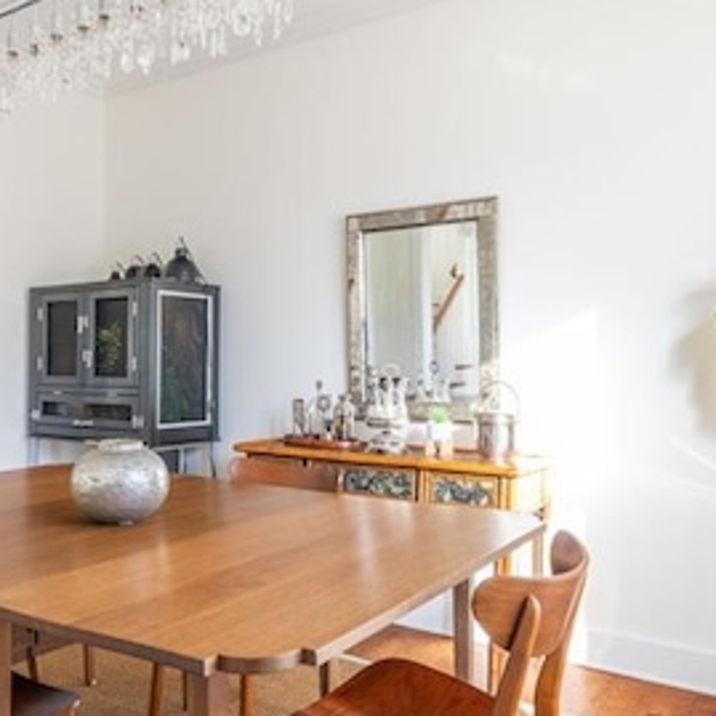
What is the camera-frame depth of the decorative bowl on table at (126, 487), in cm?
177.4
